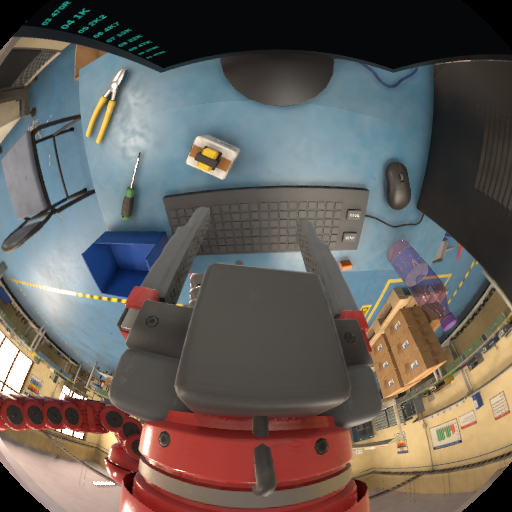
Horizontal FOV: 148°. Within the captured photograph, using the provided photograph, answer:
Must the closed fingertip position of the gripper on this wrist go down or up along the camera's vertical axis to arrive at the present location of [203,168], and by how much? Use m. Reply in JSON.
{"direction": "up", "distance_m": 0.098}

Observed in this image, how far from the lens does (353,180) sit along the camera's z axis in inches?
13.89

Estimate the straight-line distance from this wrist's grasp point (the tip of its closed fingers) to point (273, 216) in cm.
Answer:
23.0

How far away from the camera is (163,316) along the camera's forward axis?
58mm

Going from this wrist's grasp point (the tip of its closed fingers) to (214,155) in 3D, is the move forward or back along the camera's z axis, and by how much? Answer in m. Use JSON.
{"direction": "forward", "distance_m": 0.084}

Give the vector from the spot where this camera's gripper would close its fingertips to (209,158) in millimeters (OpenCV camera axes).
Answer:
(-64, -108, 84)

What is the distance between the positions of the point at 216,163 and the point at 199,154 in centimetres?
2.8

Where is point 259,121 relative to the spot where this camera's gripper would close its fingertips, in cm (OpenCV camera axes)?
(0.8, -21.0, 12.9)

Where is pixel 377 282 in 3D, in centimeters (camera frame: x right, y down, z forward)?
(104.1, 22.7, 146.7)

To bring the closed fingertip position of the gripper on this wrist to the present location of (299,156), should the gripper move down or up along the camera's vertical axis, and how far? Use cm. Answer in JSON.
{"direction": "up", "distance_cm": 15.7}

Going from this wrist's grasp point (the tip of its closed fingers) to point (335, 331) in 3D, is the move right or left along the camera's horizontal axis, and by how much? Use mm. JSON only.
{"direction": "right", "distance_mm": 18}

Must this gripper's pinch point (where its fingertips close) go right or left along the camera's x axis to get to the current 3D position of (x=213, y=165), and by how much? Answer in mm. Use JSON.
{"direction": "left", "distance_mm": 59}

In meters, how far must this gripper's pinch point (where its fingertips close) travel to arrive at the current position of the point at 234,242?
0.266

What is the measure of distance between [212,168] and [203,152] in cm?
3.5

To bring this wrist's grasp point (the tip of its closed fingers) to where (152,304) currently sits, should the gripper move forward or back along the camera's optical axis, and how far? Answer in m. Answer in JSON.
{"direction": "back", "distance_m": 0.105}

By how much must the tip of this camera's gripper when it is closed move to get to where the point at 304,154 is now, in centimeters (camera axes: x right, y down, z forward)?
(9.2, -16.1, 16.3)

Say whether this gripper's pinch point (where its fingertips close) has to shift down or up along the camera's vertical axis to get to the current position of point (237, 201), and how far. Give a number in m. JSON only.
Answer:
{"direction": "up", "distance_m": 0.076}

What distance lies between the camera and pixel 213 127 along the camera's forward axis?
11.86 inches

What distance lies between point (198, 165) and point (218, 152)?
0.037 metres

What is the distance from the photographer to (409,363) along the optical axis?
1180 millimetres
